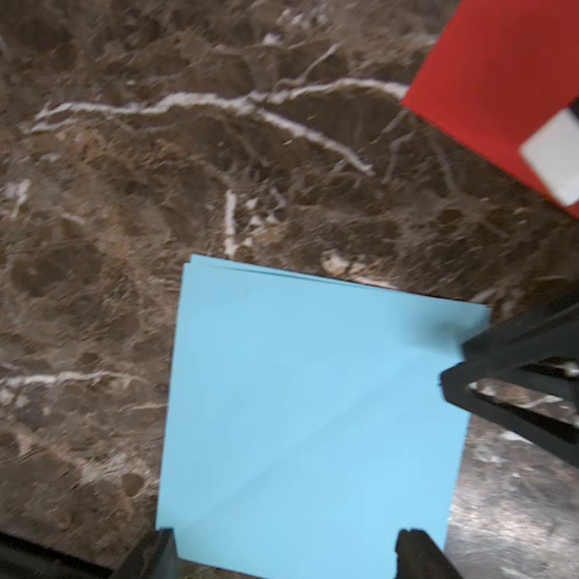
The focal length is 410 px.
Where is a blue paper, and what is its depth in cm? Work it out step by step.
Position in the image: (314, 436)
Edge pixels: (168, 409), (460, 460)
Size in pixels = sqrt((460 - 168)**2 + (460 - 409)**2) = 296 px
Real size ~ 18.9 cm
Distance from the camera = focal length * real size / size in pixels = 410 * 18.9 / 296 = 26.2 cm
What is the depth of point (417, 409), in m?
0.251
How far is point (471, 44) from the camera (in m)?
0.235
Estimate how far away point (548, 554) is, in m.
0.247
